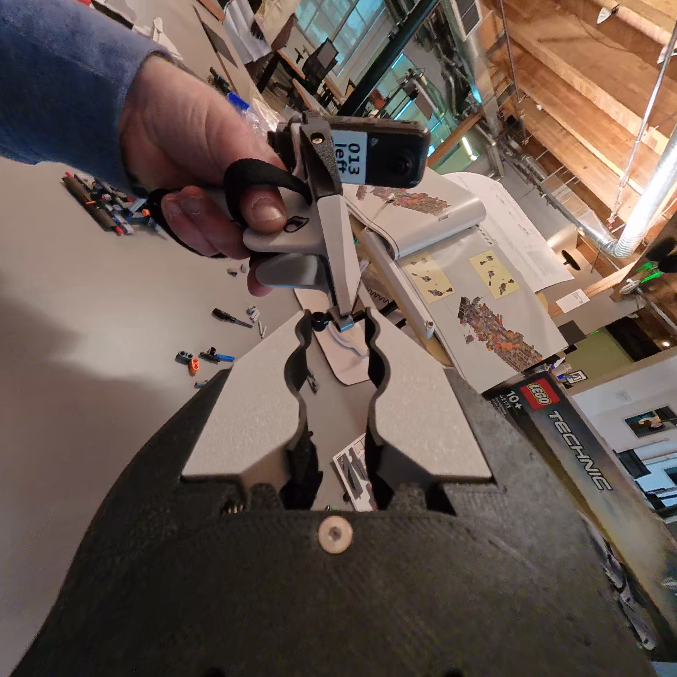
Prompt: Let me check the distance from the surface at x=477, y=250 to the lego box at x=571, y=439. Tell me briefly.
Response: approx 32.8 centimeters

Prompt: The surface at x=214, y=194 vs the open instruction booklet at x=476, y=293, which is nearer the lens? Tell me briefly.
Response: Closer: the surface at x=214, y=194

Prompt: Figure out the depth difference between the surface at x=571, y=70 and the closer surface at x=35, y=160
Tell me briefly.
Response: Roughly 356.4 centimeters farther from the camera.

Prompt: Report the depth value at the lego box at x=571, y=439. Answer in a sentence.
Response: I'd estimate 42.5 centimeters.

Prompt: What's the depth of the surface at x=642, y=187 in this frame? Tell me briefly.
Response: 390.6 centimeters or so.

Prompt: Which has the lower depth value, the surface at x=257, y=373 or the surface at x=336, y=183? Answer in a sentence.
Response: The nearer one is the surface at x=257, y=373.

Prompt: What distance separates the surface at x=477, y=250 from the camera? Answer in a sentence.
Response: Its depth is about 48.9 centimeters.

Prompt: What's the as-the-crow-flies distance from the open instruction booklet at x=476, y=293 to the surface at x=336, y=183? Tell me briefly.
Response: About 38.3 centimeters, straight-line.

